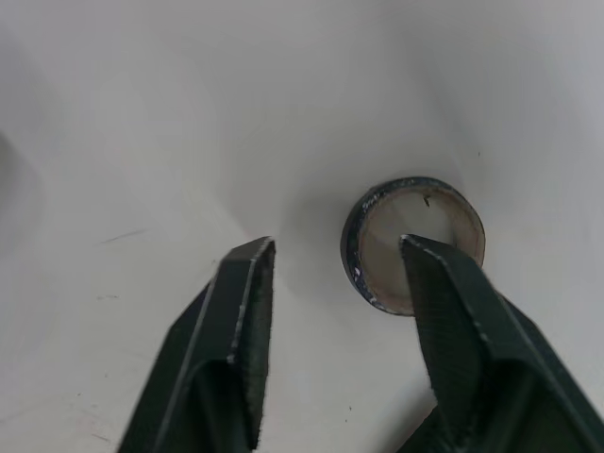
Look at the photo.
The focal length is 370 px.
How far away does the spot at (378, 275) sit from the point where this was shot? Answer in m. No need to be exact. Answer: 0.11
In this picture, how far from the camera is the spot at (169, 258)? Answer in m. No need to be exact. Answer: 0.10
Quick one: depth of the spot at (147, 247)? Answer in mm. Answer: 103
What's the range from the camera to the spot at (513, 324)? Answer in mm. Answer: 63
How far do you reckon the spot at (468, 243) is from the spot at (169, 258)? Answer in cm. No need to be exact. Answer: 9
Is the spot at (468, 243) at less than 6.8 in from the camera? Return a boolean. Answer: True
